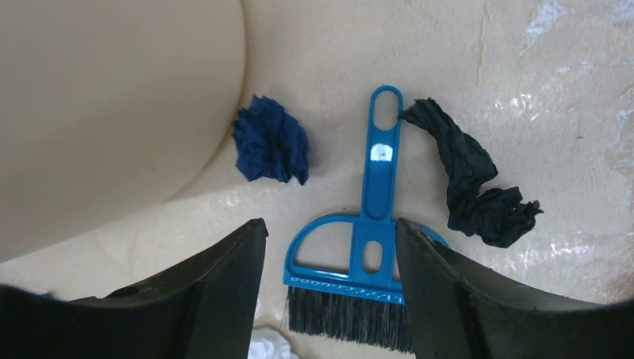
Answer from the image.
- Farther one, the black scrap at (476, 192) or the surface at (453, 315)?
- the black scrap at (476, 192)
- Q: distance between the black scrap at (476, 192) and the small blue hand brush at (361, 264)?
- 7.9 centimeters
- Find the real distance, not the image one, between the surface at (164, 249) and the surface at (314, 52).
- 16.8 centimeters
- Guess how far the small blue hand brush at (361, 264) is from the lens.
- 21.2 centimeters
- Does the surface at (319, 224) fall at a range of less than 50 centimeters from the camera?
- yep
